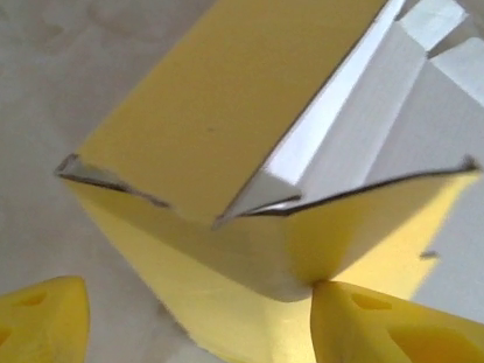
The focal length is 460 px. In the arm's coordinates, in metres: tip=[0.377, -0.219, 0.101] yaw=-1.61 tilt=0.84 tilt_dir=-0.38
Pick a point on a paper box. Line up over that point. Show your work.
Paper box: pixel (170, 177)
Spot straight below the gripper: (118, 295)
Gap right in the image ≈ -0.018 m (as if seen from straight overhead; perspective puts the point's pixel right of the landing spot)
Gap up in the image ≈ 0.017 m
Image right, in the arm's axes = (cos(yaw), sin(yaw)) = (cos(-1.61), sin(-1.61)) = (-0.039, -0.999)
Image up, in the arm's axes = (-sin(yaw), cos(yaw)) = (0.999, -0.039)
Move = gap right · image right + gap up · image up = -0.018 · (-0.039, -0.999) + 0.017 · (0.999, -0.039) = (0.018, 0.017) m
Goal = tip + move = (0.377, -0.219) + (0.018, 0.017) = (0.395, -0.202) m
Length of the move = √(0.018² + 0.017²) = 0.025 m
Lined up to begin with (within 0.02 m)? 0.025 ≥ 0.02, so no
